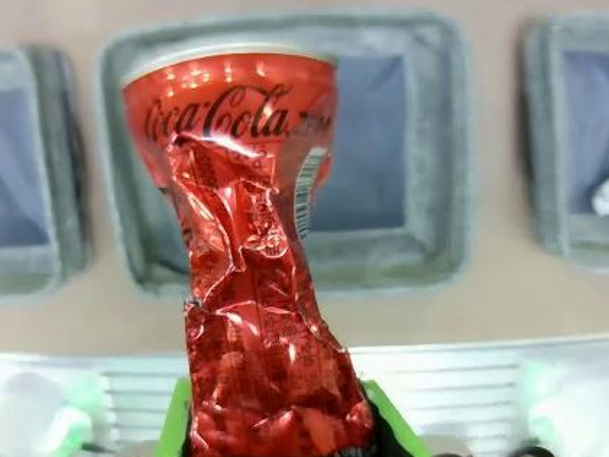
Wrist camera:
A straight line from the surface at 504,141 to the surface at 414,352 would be 0.324 metres long.
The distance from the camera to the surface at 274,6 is 0.440 metres.
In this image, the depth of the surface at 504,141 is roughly 0.466 metres.
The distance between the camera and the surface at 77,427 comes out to 0.663 metres.
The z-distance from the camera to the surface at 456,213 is 0.427 metres.
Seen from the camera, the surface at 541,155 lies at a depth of 0.427 metres.
